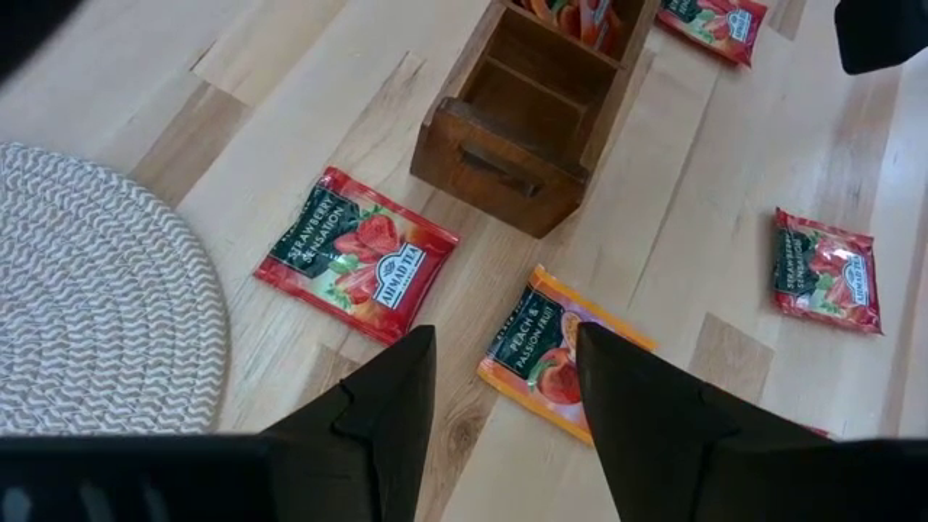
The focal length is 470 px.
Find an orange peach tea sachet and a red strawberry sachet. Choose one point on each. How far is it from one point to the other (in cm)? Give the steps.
Orange peach tea sachet: at (527, 367), depth ~ 22.8 cm
Red strawberry sachet: at (355, 260), depth ~ 22.3 cm
Difference in the image plane ~ 9.7 cm
Depth difference = 22.8 - 22.3 = 0.5 cm
Total distance = sqrt(difference in the image plane**2 + depth difference**2) = sqrt(9.7**2 + 0.5**2) = 9.7 cm
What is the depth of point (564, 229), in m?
0.258
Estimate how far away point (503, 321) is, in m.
0.236
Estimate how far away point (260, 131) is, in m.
0.235
